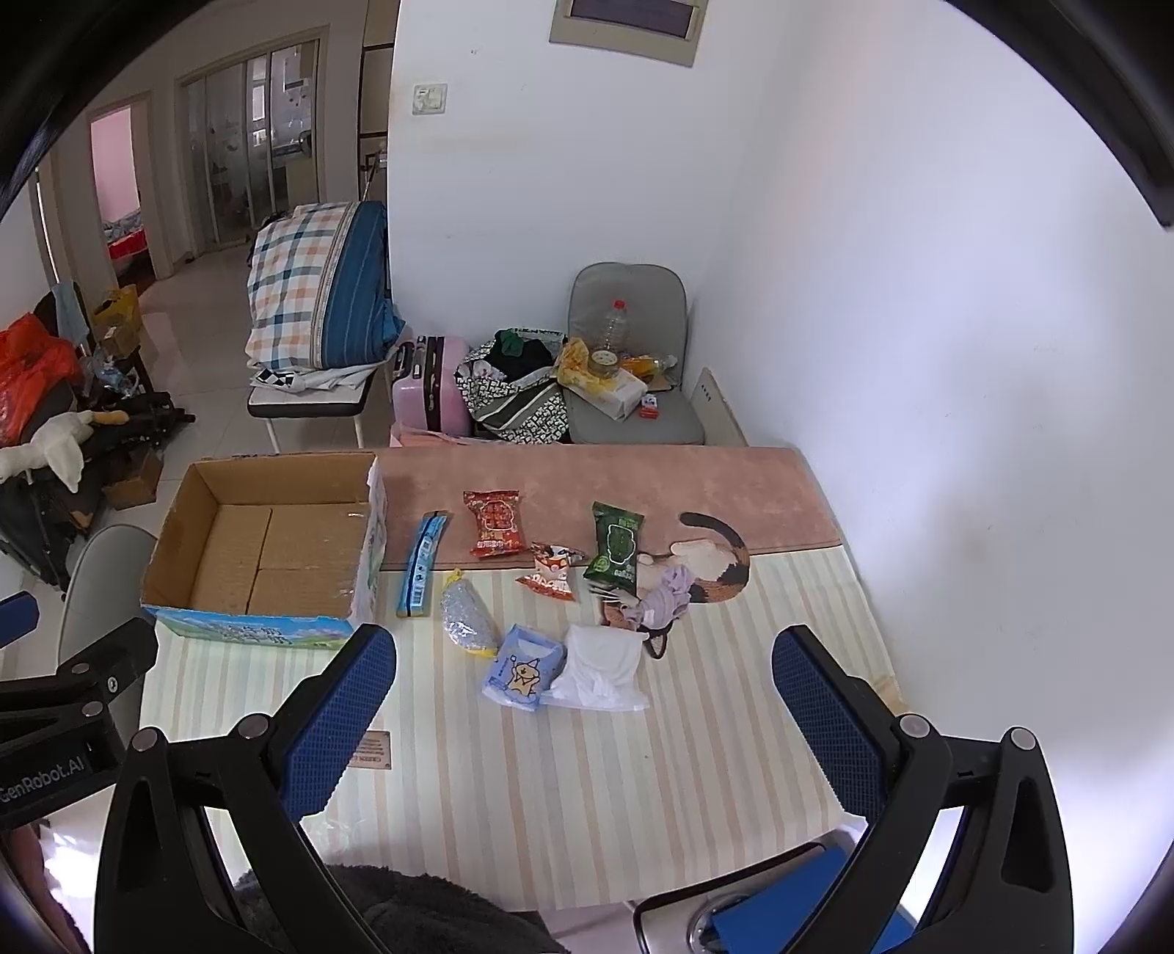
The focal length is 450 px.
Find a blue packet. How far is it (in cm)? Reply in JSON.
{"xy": [527, 660], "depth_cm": 51.3}
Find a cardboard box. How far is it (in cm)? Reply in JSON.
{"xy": [271, 548], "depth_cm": 55.2}
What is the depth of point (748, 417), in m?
1.089
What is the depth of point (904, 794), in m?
0.048
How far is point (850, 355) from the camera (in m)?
0.712
